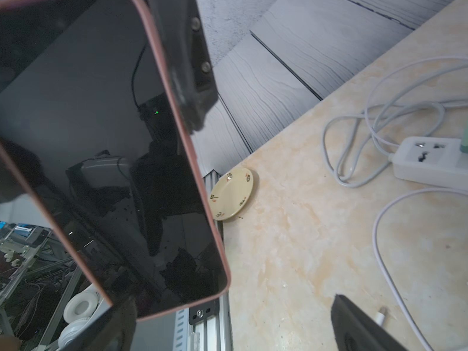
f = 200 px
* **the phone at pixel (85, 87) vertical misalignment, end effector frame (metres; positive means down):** -0.085
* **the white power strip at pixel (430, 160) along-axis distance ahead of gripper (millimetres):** 174
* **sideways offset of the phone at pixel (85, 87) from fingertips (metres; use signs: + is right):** -0.063
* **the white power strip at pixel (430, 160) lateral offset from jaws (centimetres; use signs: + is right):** +23.7
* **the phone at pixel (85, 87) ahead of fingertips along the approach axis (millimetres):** 22
